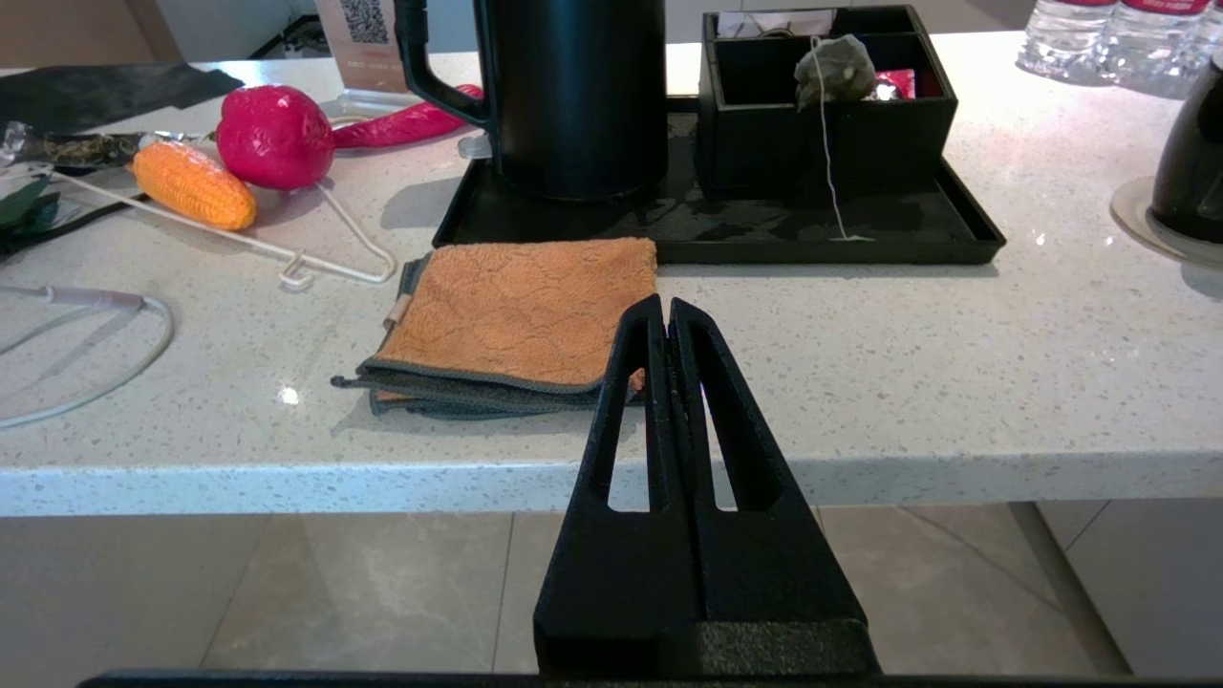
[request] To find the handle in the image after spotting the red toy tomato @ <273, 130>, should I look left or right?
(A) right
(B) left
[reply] A
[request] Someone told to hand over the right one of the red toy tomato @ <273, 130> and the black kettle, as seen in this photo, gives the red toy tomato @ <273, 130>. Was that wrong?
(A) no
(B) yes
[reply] B
